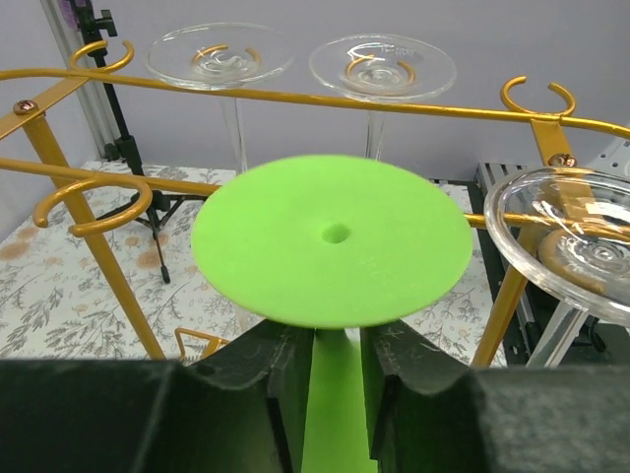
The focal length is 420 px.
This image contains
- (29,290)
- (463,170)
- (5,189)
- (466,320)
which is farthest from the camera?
(463,170)

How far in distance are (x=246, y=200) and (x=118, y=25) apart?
2.462 ft

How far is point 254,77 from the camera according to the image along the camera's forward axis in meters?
0.210

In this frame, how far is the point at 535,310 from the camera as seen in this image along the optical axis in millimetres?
501

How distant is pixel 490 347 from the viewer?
0.217 m

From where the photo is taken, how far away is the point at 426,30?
65.4 centimetres

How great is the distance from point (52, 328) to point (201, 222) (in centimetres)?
50.4

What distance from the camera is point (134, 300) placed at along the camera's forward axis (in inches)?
11.28

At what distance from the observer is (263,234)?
0.374ft

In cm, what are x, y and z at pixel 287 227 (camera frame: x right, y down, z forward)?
(-0.7, -0.3, 11.7)

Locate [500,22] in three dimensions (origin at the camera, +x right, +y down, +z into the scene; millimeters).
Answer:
(285, -329, 631)

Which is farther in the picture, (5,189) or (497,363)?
(5,189)

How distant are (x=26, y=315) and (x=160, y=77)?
0.466 metres

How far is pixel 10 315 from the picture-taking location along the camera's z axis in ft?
1.757

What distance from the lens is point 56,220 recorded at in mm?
682

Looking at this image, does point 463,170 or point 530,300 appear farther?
point 463,170

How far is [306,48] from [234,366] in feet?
2.313

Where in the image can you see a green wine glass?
(332, 239)

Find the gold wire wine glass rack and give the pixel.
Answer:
(49, 147)
